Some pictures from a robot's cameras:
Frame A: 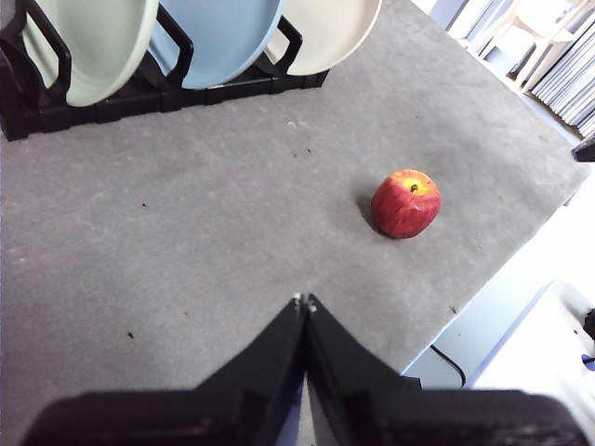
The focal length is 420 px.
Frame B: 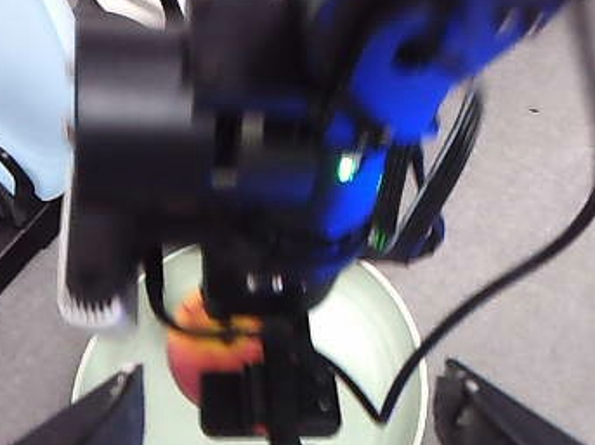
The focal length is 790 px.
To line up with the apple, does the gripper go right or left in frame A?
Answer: right
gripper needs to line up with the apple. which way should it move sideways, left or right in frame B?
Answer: left
